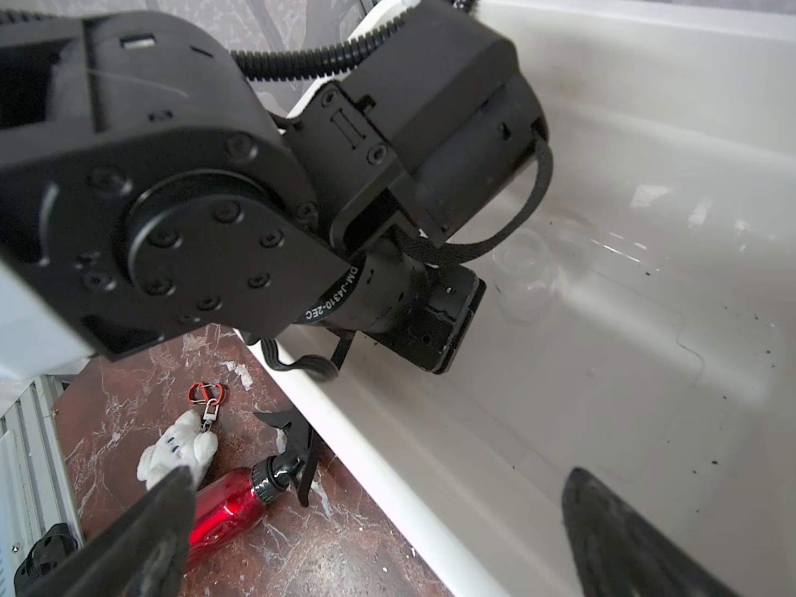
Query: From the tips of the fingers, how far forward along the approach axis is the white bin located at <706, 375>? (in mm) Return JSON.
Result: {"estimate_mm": 125}
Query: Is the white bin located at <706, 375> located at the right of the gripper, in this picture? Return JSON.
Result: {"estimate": true}
